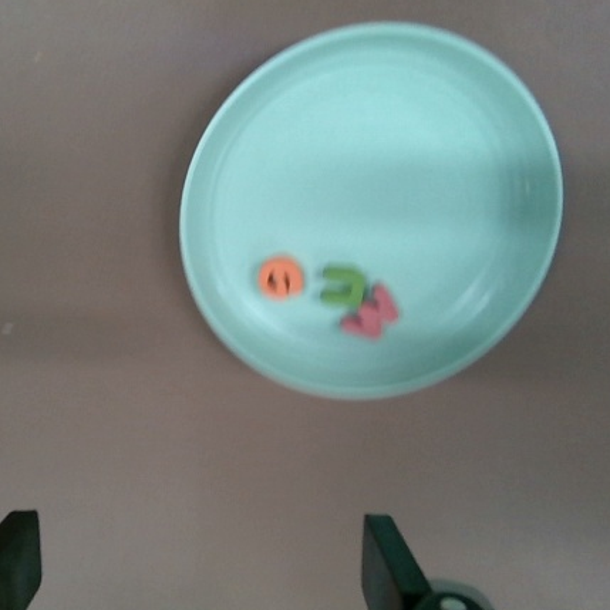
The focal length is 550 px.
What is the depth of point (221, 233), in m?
0.308
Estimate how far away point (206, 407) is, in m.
0.371
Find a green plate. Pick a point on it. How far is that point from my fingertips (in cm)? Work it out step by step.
Where the fingertips would meet: pixel (206, 526), depth ≈ 16.4 cm
Green plate: pixel (408, 154), depth ≈ 28.9 cm
Forward = object depth - fingertip depth = 28.9 - 16.4 = 12.5 cm
Right of the fingertips ≈ 9.9 cm
Down from the fingertips ≈ -15.1 cm
Total distance = √(forward² + right² + down²) = √(12.5² + 9.9² + (-15.1)²) = 22.0 cm
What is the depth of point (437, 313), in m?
0.325
